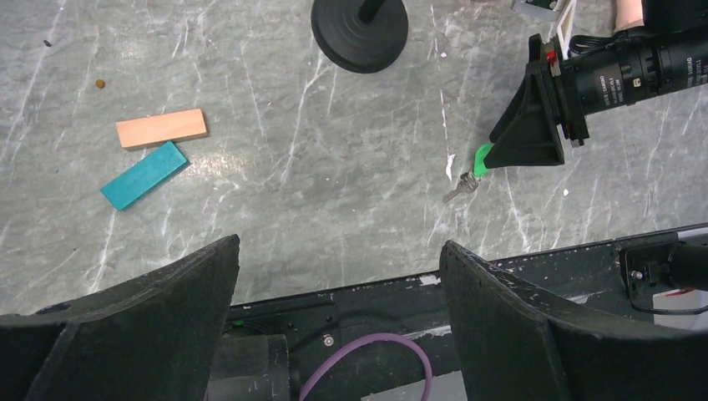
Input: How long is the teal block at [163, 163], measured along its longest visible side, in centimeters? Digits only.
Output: 7.6
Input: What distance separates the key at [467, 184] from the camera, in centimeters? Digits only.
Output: 43.9
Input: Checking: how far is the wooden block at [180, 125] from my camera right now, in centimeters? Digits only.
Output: 33.9
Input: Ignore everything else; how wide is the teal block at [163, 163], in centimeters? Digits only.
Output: 2.7
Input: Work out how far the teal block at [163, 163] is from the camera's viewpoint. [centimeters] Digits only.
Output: 33.7
